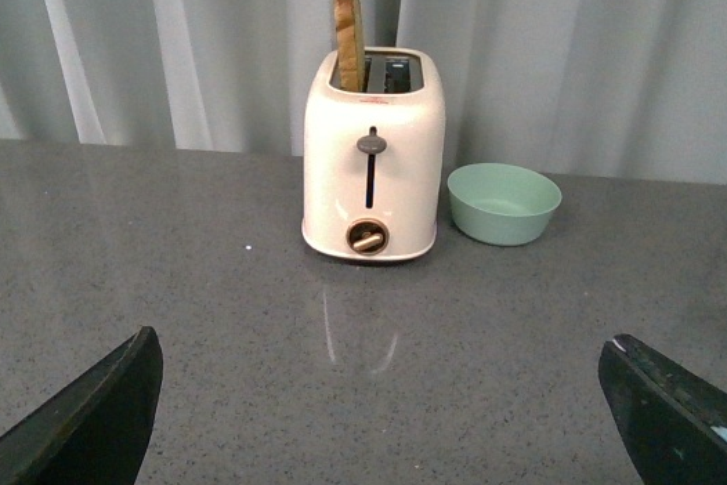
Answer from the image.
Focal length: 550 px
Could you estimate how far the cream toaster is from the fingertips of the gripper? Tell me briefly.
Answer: 36.3 centimeters in a straight line.
